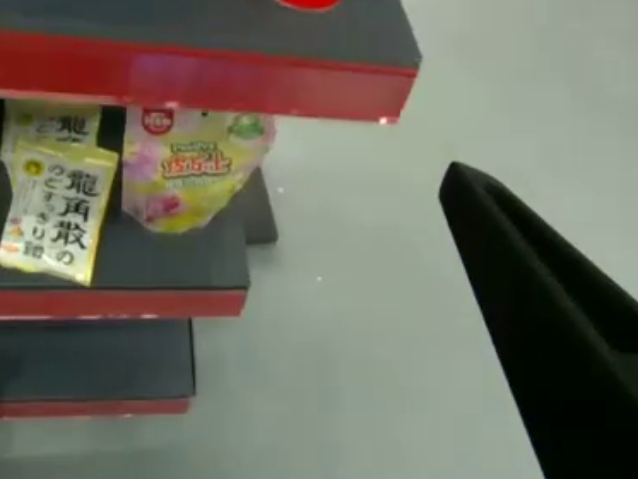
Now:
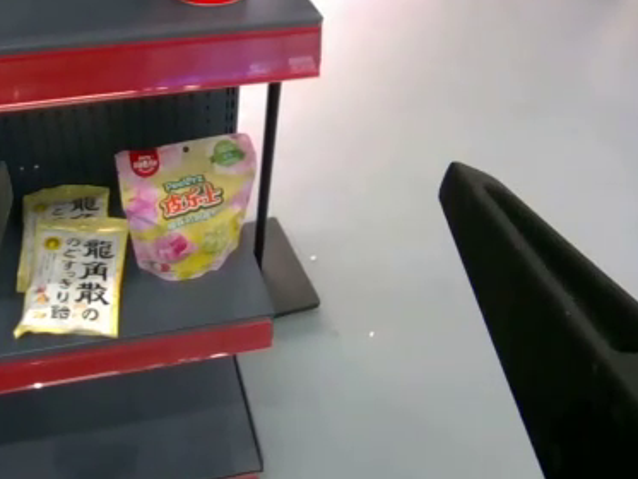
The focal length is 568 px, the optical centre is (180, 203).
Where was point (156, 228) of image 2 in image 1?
[152, 184]
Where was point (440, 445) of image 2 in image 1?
[356, 390]
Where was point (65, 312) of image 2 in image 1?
[39, 250]
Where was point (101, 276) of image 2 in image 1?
[82, 215]
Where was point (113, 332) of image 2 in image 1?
[86, 280]
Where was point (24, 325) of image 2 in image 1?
out of view
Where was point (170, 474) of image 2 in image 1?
[107, 386]
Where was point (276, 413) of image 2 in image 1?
[215, 336]
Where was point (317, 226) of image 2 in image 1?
[294, 156]
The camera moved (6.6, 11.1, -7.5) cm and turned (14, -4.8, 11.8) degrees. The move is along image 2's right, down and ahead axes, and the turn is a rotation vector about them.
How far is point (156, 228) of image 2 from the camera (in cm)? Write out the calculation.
Match in image 1: (152, 184)
Lens distortion: small
Without the rotation = (152, 184) rotated by (-14, 4.8, -11.8) degrees = (211, 325)
Disparity in y = 325 - 228 = 97 px
Pixels from centre = 325 - 203 = 122 px
Depth = (focal length × move down - pixels from centre × move ahead) / disparity = (568 × 11.1 - 122 × (-7.5)) / 97 = (6304.8 - (-915)) / 97 = 7219.8 / 97 = 74.4 cm
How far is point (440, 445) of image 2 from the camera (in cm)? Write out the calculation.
Match in image 1: (356, 390)
Lens distortion: small
Without the rotation = (356, 390) rotated by (-14, 4.8, -11.8) degrees = (490, 516)
Disparity in y = 516 - 445 = 71 px
Pixels from centre = 516 - 203 = 313 px
Depth = (focal length × move down - pixels from centre × move ahead) / disparity = (568 × 11.1 - 313 × (-7.5)) / 71 = (6304.8 - (-2347.5)) / 71 = 8652.3 / 71 = 121.9 cm
